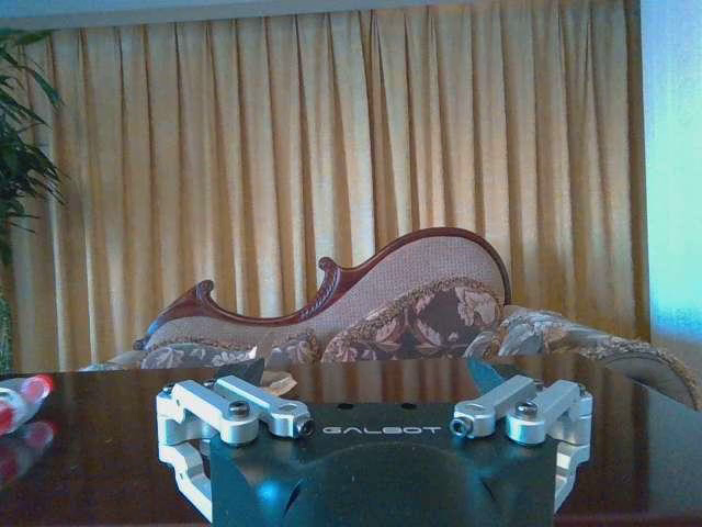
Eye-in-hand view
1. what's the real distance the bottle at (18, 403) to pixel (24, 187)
2.03 meters
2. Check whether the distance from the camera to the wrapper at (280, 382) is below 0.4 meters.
no
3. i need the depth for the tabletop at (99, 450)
0.46 meters
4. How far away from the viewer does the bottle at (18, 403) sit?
0.51 meters
